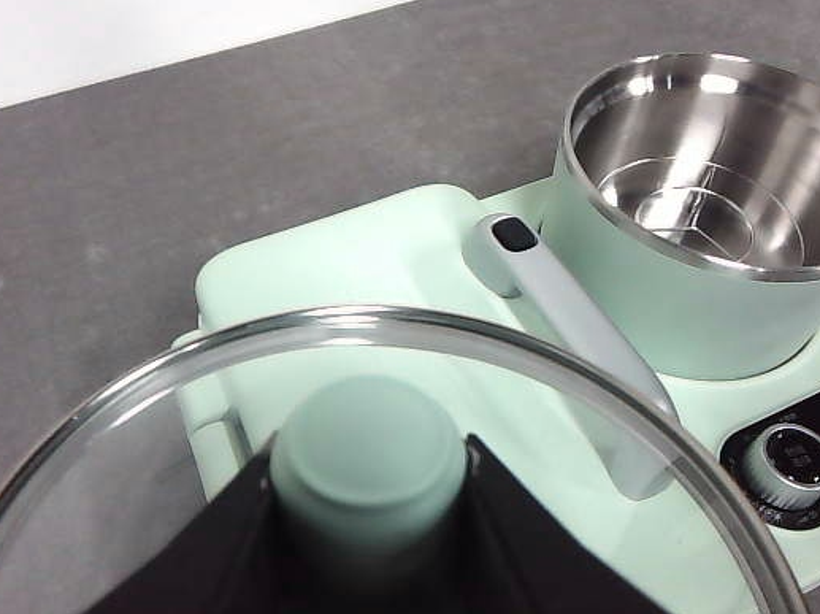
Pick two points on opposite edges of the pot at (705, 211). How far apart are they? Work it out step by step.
Real size ≈ 17.0 cm
Edge pixels: (704, 54), (704, 378)
Size in pixels = 378 - 54 = 324 px
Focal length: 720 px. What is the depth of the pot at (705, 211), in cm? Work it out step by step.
Depth = focal length · real size / size in pixels = 720 · 17.0 / 324 = 37.8 cm
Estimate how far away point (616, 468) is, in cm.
16.4
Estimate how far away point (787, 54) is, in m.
0.63
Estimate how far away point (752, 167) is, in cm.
39.3
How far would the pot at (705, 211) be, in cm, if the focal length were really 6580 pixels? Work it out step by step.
Depth = focal length · real size / size in pixels = 6580 · 17.0 / 324 = 345.2 cm
